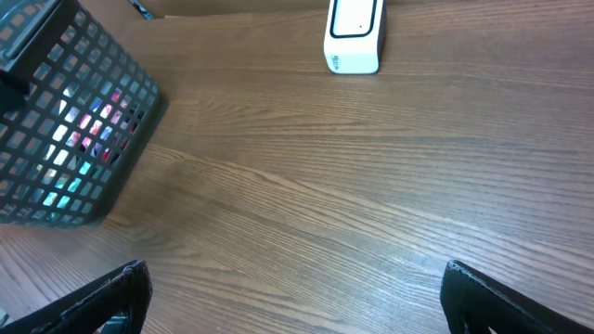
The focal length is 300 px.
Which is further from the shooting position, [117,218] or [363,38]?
[117,218]

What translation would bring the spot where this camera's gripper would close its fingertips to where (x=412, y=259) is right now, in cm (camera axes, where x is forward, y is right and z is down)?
(28.1, 14.9, 8.3)

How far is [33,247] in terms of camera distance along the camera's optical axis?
677 mm

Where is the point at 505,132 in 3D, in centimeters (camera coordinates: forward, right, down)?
(39.4, 27.9, -4.4)

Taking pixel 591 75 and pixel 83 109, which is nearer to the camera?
pixel 591 75

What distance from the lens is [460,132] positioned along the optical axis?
1.366 feet

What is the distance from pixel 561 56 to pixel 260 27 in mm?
547

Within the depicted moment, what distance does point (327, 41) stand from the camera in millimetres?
499

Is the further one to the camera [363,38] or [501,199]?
[363,38]

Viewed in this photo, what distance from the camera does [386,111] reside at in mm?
473

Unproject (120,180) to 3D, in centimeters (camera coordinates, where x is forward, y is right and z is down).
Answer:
(62.8, -36.5, 3.1)

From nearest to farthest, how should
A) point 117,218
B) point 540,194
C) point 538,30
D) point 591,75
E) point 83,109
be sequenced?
point 540,194, point 591,75, point 538,30, point 83,109, point 117,218

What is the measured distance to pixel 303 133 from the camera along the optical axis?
1.695ft

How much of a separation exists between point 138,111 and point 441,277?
0.613 m

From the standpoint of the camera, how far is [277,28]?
0.658m

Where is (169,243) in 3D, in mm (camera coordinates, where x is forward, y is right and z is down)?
(533, -222, 139)

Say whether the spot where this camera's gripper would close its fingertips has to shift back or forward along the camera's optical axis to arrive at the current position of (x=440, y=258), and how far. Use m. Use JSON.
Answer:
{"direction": "forward", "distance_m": 0.270}

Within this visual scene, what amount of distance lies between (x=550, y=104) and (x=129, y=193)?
28.75 inches

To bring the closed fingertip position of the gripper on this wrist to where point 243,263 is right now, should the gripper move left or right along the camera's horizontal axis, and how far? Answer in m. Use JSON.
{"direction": "left", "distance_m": 0.077}

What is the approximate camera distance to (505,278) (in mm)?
332

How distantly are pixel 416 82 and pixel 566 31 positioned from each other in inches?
7.99

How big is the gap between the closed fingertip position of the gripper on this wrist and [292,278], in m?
0.351

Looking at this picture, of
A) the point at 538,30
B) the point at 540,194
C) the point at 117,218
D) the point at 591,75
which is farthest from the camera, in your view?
the point at 117,218

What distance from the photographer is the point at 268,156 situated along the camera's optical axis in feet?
1.726

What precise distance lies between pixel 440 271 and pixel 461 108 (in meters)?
0.231

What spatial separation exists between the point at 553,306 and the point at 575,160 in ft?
0.561

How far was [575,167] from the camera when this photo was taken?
13.73 inches
